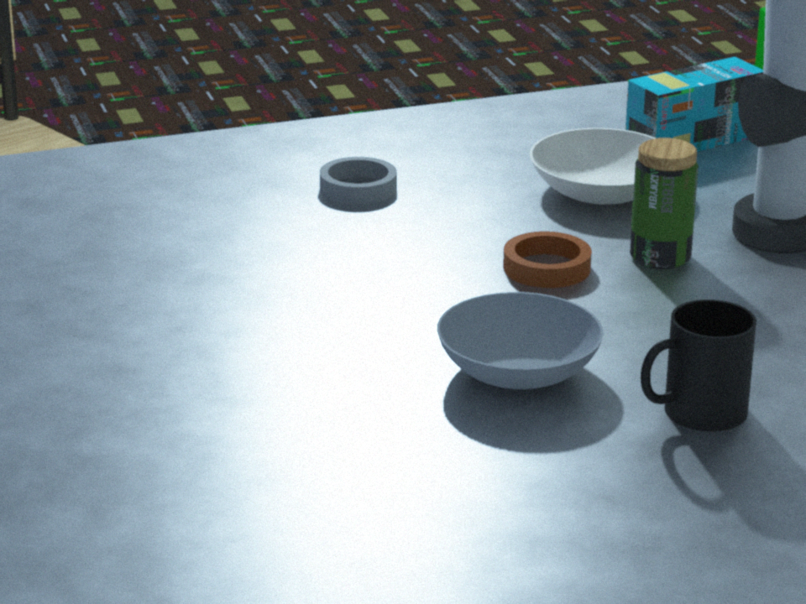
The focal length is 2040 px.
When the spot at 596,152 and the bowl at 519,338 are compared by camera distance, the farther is the spot at 596,152.
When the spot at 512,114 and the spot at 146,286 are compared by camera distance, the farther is the spot at 512,114.
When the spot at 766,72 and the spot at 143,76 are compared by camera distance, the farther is the spot at 143,76.
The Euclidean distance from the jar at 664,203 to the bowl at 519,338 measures 0.26 meters.
